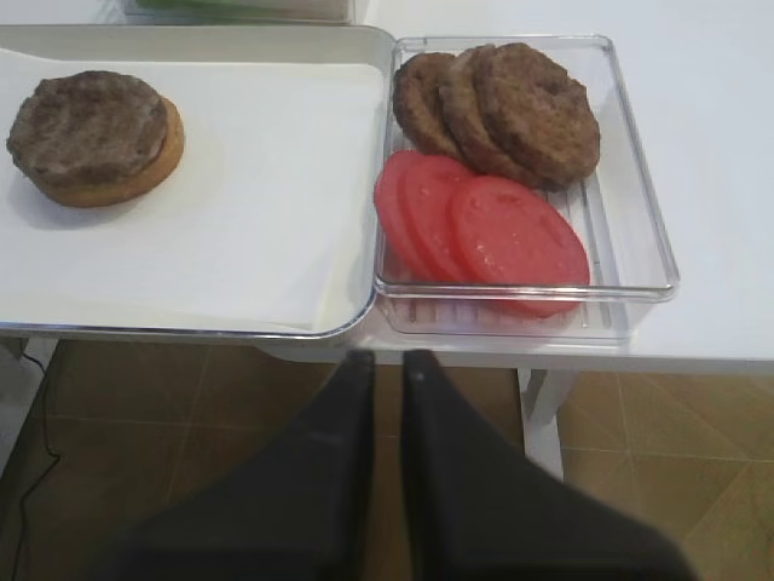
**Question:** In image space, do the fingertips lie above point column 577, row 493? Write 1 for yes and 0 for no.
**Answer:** 1

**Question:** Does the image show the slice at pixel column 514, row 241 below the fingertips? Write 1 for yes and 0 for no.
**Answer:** 0

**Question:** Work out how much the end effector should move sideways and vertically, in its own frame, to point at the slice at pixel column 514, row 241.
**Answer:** 0.064 metres right, 0.027 metres down

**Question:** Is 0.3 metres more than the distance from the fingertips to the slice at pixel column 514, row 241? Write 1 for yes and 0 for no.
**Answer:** 1

